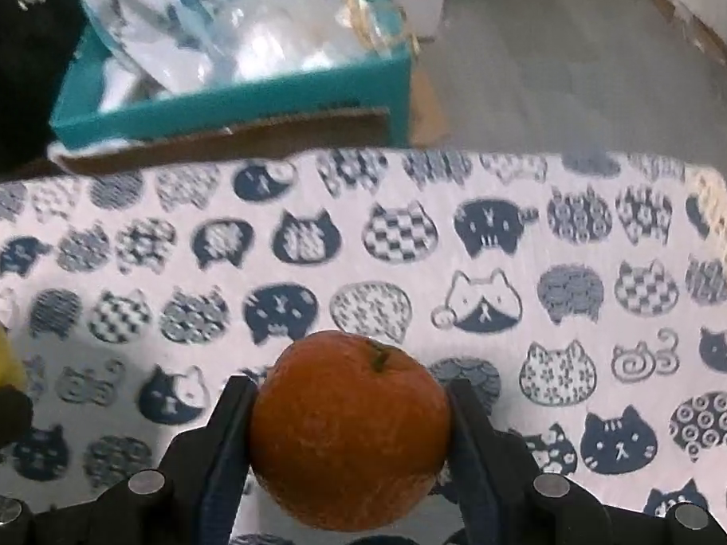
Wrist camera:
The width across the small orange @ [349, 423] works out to 4cm.
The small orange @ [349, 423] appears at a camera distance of 9cm.
